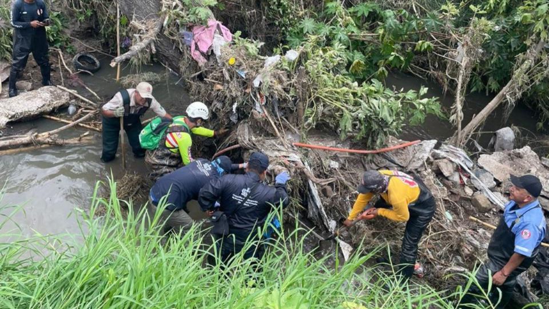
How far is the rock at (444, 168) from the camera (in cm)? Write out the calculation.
Endpoints: (438, 159), (450, 176)
Actual size ≈ 31.0 cm
Size in the image = √((450 − 438)² + (176 − 159)²) = 21 px
Focal length ≈ 460 px
Depth = focal length × actual size / size in the image = 460 × 31.0 / 21 = 679.0 cm
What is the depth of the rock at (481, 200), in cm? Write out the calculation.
Endpoints: (473, 194), (488, 211)
Actual size ≈ 32.6 cm
Size in the image = √((488 − 473)² + (211 − 194)²) = 23 px
Depth = focal length × actual size / size in the image = 460 × 32.6 / 23 = 652.0 cm
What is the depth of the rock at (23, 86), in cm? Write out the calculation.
Endpoints: (16, 85), (33, 85)
Actual size ≈ 28.8 cm
Size in the image = 33 − 16 = 17 px
Depth = focal length × actual size / size in the image = 460 × 28.8 / 17 = 779.3 cm
